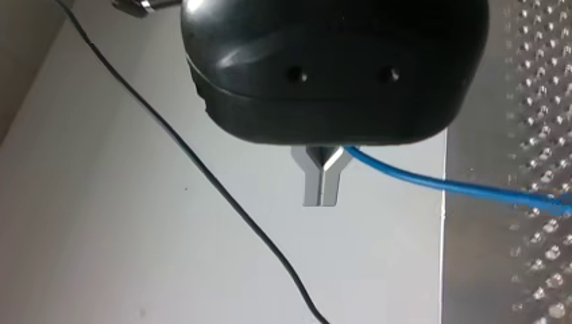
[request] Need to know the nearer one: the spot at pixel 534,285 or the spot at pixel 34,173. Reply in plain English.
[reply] The spot at pixel 534,285, I think.
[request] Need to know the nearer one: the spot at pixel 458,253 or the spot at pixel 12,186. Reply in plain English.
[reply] The spot at pixel 458,253, I think.
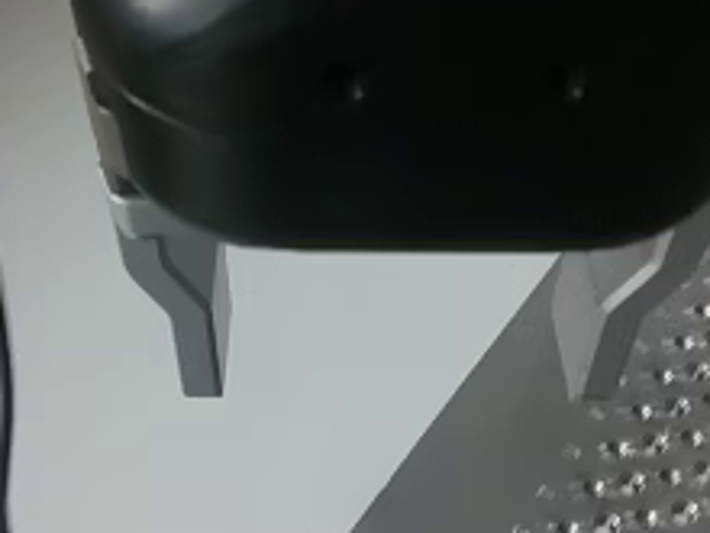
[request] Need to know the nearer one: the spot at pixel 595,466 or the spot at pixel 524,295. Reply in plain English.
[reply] The spot at pixel 595,466, I think.
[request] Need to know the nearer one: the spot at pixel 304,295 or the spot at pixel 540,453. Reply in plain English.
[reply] The spot at pixel 540,453, I think.
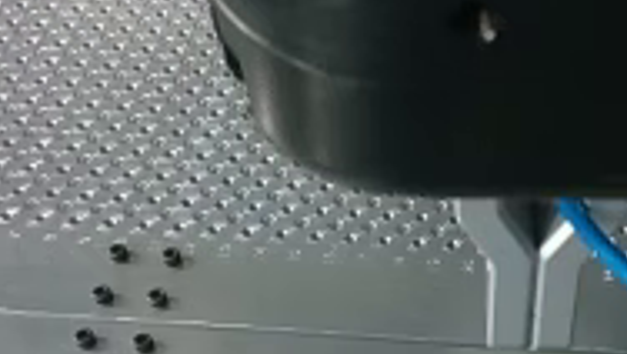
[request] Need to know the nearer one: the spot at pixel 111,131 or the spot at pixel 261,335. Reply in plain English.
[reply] The spot at pixel 261,335, I think.
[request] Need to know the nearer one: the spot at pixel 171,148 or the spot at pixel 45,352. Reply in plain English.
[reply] The spot at pixel 45,352, I think.
